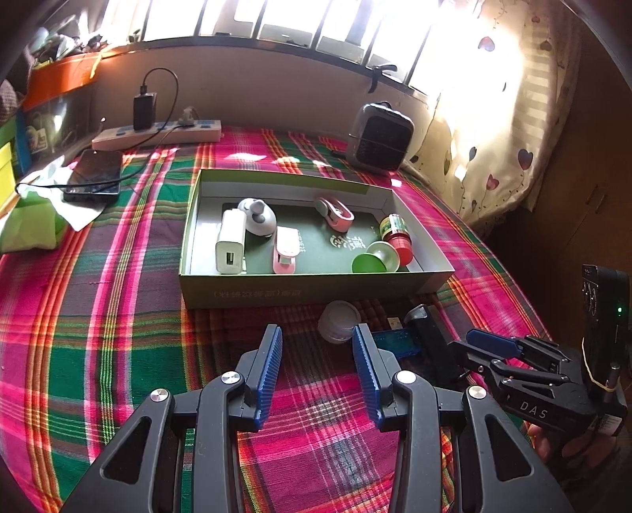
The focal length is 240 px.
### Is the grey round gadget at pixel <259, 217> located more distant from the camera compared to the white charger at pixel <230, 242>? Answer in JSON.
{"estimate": true}

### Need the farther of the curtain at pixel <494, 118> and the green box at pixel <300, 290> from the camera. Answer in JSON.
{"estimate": "curtain"}

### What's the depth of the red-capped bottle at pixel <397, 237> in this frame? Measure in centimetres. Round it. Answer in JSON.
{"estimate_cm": 24}

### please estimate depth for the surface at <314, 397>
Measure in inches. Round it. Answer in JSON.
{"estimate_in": 5}

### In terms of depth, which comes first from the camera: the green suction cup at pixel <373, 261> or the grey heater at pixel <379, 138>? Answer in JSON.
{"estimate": "green suction cup"}

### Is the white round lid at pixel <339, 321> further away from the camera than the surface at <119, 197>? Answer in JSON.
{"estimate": false}

